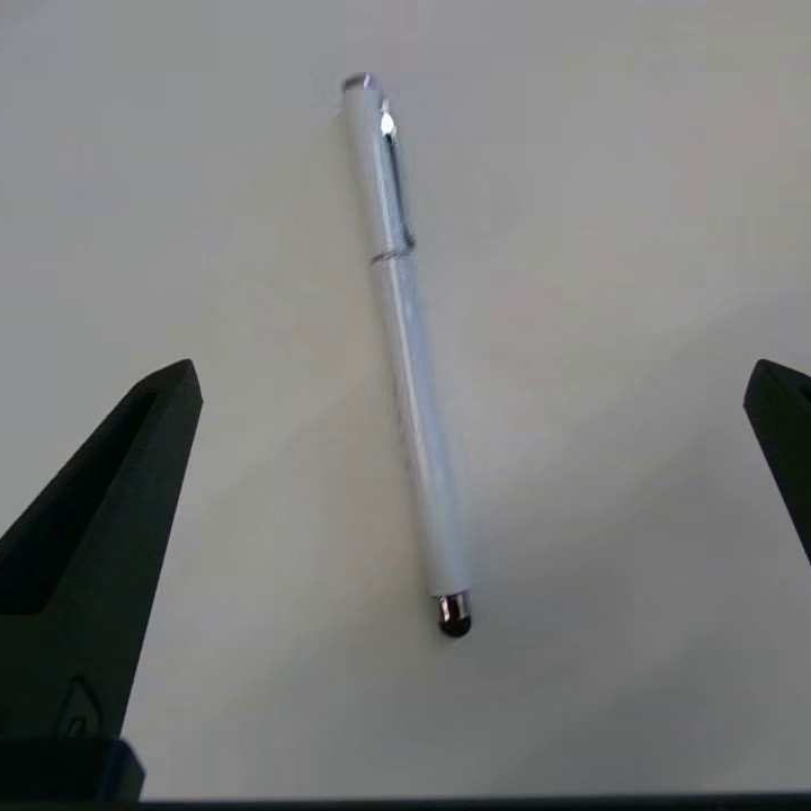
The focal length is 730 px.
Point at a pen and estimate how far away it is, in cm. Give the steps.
Position in the image: (407, 339)
Opposite edges: (360, 74), (462, 635)
Size in the image = sqrt((462 - 360)^2 + (635 - 74)^2) = 570 px
Actual size ≈ 14.6 cm
Depth = focal length * actual size / size in the image = 730 * 14.6 / 570 = 18.7 cm
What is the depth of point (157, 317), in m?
0.19
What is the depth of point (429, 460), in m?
0.18
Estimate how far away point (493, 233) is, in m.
0.18
